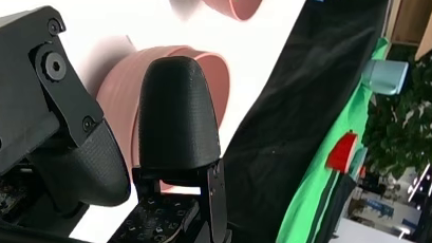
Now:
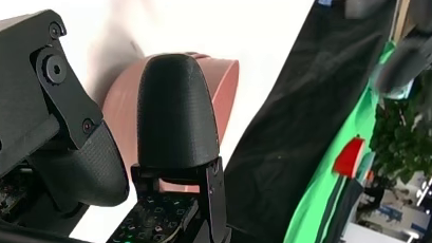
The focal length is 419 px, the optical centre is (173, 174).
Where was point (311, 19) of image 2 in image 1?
[304, 14]
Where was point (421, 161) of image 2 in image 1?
[413, 157]
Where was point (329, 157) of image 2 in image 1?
[322, 153]
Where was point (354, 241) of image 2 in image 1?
[346, 236]
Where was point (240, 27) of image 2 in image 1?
[234, 22]
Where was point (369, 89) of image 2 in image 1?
[361, 85]
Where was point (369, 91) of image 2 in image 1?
[361, 87]
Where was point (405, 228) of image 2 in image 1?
[396, 224]
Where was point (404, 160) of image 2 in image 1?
[395, 156]
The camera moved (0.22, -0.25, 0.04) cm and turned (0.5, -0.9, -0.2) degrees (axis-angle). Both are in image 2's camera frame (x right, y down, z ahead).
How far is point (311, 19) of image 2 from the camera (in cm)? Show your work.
In image 1: (304, 14)
Lens distortion: small
Corrected for the turn = (304, 14) rotated by (-0.5, 0.9, 0.2) degrees = (311, 18)
Disparity in y = 18 - 19 = -1 px, too small to triangulate
Depth by eye: about 96.5 cm
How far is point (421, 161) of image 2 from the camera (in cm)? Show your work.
In image 1: (413, 157)
Lens distortion: small
Corrected for the turn = (413, 157) rotated by (-0.5, 0.9, 0.2) degrees = (422, 161)
Disparity in x = 422 - 421 = 1 px, too small to triangulate
Depth by eye: about 290.1 cm
